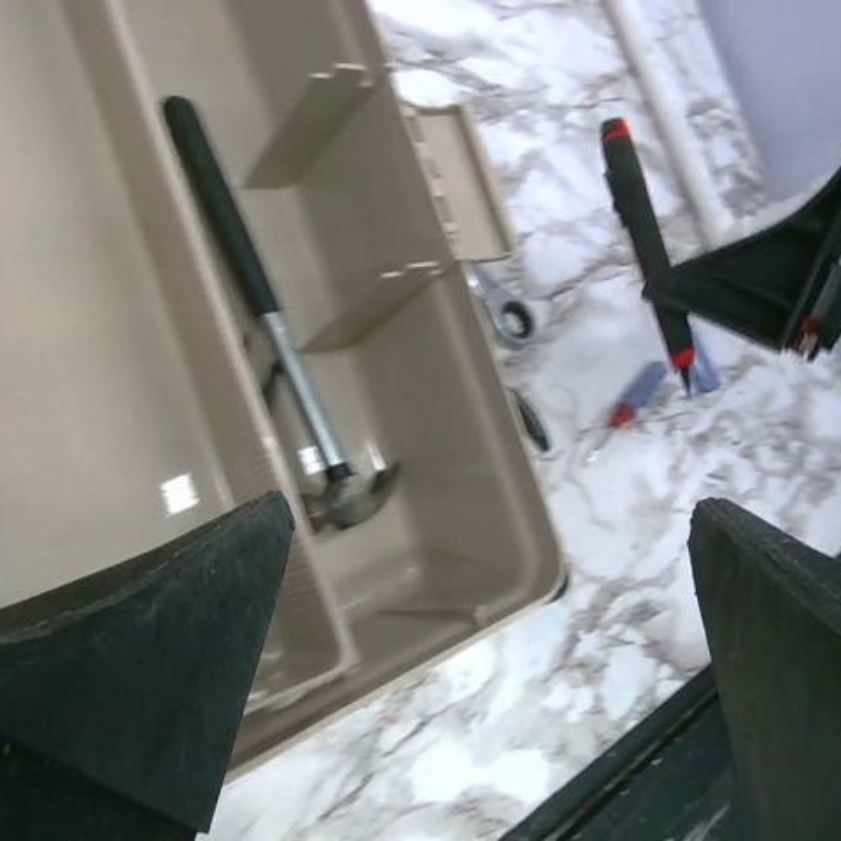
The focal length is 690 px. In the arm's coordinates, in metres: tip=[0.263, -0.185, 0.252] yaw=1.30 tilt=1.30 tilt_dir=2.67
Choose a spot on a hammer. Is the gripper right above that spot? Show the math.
Hammer: at (351, 500)
Spot straight below the gripper: (221, 608)
Gap right in the image ≈ 0.044 m
Gap up in the image ≈ 0.052 m
Image right, in the arm's axes = (cos(yaw), sin(yaw)) = (cos(1.30), sin(1.30)) = (0.267, 0.964)
Image up, in the arm's axes = (-sin(yaw), cos(yaw)) = (-0.964, 0.267)
Move = gap right * image right + gap up * image up = 0.044 * (0.267, 0.964) + 0.052 * (-0.964, 0.267) = (-0.038, 0.056) m
Target = tip + move = (0.263, -0.185) + (-0.038, 0.056) = (0.225, -0.129) m
Distance to move = sqrt((-0.038)^2 + 0.056^2) = 0.068 m
Lined up (within 0.02 m)? 0.068 >= 0.02, so no
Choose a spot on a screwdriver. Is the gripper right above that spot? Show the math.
Screwdriver: at (643, 386)
Spot straight below the gripper: (221, 608)
Gap right in the image ≈ 0.290 m
Gap up in the image ≈ 0.189 m
Image right, in the arm's axes = (cos(yaw), sin(yaw)) = (cos(1.30), sin(1.30)) = (0.267, 0.964)
Image up, in the arm's axes = (-sin(yaw), cos(yaw)) = (-0.964, 0.267)
Move = gap right * image right + gap up * image up = 0.290 * (0.267, 0.964) + 0.189 * (-0.964, 0.267) = (-0.105, 0.330) m
Target = tip + move = (0.263, -0.185) + (-0.105, 0.330) = (0.158, 0.145) m
Distance to move = sqrt((-0.105)^2 + 0.330^2) = 0.346 m
Lined up (within 0.02 m)? 0.346 >= 0.02, so no
